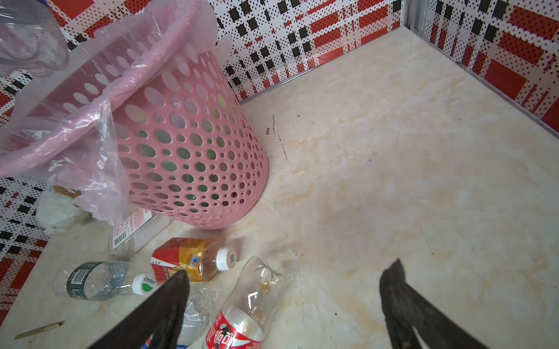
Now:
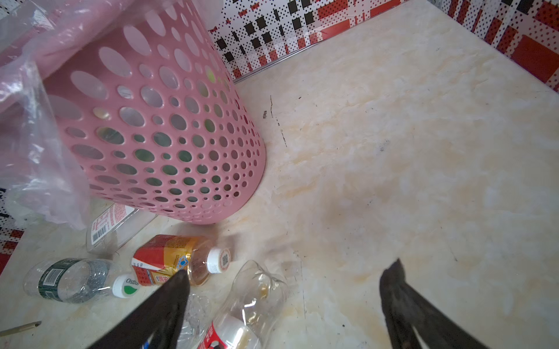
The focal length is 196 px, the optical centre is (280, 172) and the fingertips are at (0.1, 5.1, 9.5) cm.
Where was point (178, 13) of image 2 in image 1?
[199, 58]
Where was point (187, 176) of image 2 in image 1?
[201, 184]
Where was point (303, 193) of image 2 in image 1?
[301, 200]
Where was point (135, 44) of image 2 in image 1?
[169, 84]
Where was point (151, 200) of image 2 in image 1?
[171, 204]
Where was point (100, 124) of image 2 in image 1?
[140, 142]
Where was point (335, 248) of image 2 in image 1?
[329, 247]
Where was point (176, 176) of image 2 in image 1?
[193, 183]
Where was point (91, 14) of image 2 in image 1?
[147, 67]
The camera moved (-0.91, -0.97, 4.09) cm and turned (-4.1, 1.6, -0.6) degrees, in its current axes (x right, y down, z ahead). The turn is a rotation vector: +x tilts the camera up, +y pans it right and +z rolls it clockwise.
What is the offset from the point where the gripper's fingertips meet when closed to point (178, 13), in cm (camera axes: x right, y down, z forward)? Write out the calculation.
Match in image 1: (199, 58)
Lens distortion: small
With the camera's turn undone = (199, 58) rotated by (4.1, -1.6, 0.6) degrees = (190, 36)
Shift in y = 36 - 13 = 23 px
Pixels from centre = 36 - 172 = -136 px
Depth = (focal length × move down - pixels from centre × move ahead) / shift = (196 × (-0.97) - (-136) × 4.09) / 23 = (-190.12 - (-556.24)) / 23 = 366.12 / 23 = 15.9 cm
Right of the camera ≈ -8.4 cm
Down from the camera ≈ -12.0 cm
Offset = (right, down, depth) - fingertips = (-8.4, -12.0, 15.9) - (0.1, 5.1, 9.5) = (-8.5, -17.1, 6.4) cm
Is that point where the fingertips would close? no
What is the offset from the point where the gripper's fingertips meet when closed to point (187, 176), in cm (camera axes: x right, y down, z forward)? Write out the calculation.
Match in image 1: (201, 184)
Lens distortion: small
With the camera's turn undone = (201, 184) rotated by (4.1, -1.6, 0.6) degrees = (195, 169)
Shift in x = 195 - 187 = 8 px, too small to triangulate
Depth ≈ 21.4 cm
Right of the camera = (x - centre x) × depth / focal length = (187 - 280) × 21.4 / 196 = -10.2 cm
Down from the camera = (y - centre y) × depth / focal length = (176 - 172) × 21.4 / 196 = 0.4 cm
Offset = (right, down, depth) - fingertips = (-10.2, 0.4, 21.4) - (0.1, 5.1, 9.5) = (-10.3, -4.7, 11.9) cm
Is that point where the fingertips would close? no
